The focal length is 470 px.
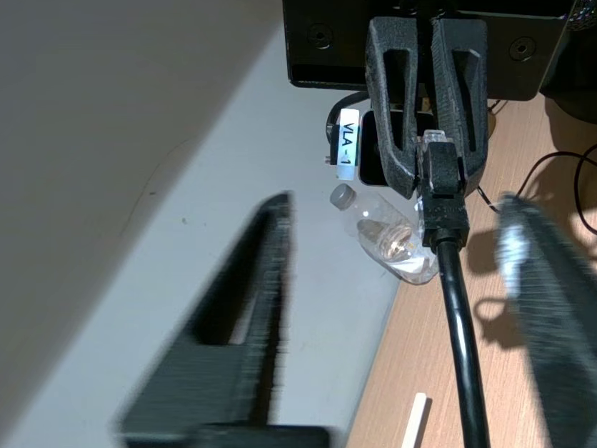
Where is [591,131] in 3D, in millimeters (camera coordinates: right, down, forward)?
(381, -121, 561)

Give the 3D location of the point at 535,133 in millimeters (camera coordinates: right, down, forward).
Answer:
(347, -132, 644)

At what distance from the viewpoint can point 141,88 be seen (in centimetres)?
55.0

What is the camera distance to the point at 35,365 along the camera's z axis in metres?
0.45

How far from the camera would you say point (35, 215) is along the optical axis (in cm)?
47.2

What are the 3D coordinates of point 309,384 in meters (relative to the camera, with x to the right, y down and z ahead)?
(0.016, 0.202, 0.587)

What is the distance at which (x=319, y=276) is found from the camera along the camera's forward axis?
627 millimetres

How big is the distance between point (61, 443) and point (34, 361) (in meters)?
0.08

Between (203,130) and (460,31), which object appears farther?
(203,130)

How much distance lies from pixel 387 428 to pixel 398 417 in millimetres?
20

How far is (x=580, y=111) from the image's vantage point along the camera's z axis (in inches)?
18.76

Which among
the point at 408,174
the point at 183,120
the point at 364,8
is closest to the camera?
the point at 408,174

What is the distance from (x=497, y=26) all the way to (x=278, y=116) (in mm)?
486

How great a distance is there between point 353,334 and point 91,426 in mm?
325

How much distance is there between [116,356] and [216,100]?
31.7 centimetres

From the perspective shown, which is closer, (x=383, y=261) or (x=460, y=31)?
(x=460, y=31)

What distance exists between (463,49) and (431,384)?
46.5cm

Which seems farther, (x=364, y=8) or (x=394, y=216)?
(x=394, y=216)

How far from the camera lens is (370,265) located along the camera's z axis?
67.8 cm

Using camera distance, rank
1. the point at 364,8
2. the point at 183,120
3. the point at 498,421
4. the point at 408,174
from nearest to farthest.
the point at 408,174, the point at 364,8, the point at 498,421, the point at 183,120

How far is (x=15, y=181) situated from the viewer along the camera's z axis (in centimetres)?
46.8

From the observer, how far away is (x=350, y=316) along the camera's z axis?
64.1 cm

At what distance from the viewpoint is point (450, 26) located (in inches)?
6.40
